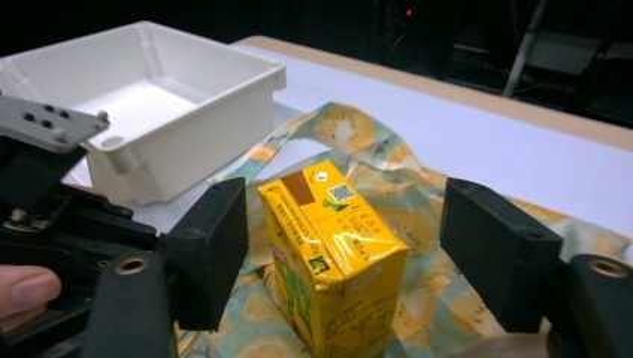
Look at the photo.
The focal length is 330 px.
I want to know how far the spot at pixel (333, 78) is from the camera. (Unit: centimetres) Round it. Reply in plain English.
Maybe 49 cm.
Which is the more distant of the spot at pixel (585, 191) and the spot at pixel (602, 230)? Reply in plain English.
The spot at pixel (585, 191) is the more distant one.
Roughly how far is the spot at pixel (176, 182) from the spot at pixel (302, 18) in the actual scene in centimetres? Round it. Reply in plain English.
Around 146 cm, point to point.
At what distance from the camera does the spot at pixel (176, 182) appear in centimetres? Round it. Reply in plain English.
Looks like 29 cm.
